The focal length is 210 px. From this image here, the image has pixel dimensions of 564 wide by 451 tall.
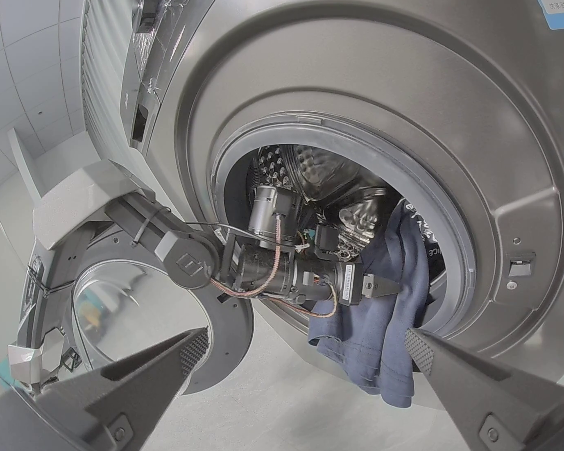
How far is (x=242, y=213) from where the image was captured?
0.320 metres

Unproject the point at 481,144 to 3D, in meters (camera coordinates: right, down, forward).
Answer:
(0.104, -0.043, 0.079)

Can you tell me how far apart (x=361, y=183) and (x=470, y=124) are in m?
0.384

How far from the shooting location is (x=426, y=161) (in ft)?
0.347

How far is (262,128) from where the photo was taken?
0.165 meters

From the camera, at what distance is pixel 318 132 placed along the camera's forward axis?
135mm

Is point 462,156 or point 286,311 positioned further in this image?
point 286,311

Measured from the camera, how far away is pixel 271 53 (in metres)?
0.121

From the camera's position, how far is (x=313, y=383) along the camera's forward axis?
54.7 cm

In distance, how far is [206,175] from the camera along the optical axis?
0.911ft

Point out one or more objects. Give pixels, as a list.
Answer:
- cloth (377,339)

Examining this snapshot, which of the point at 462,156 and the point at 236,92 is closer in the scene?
the point at 462,156

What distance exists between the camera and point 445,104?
8.1 centimetres

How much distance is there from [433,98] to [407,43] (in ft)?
0.104

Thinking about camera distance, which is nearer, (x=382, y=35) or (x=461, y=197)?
(x=382, y=35)

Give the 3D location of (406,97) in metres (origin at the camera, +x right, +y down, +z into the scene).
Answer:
(0.066, -0.070, 0.093)

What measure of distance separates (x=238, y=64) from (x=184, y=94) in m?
0.081

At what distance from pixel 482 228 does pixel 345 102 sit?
121 mm
